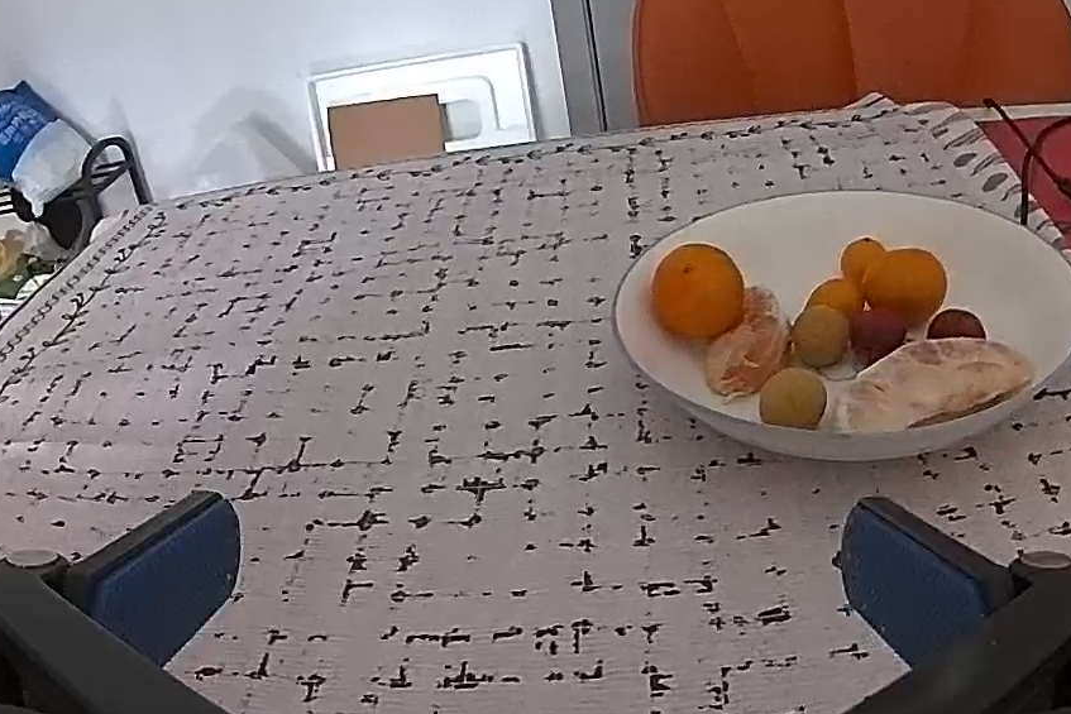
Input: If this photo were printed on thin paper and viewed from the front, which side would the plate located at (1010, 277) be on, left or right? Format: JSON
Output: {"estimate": "right"}
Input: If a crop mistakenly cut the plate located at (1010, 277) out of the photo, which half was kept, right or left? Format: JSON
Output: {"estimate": "left"}
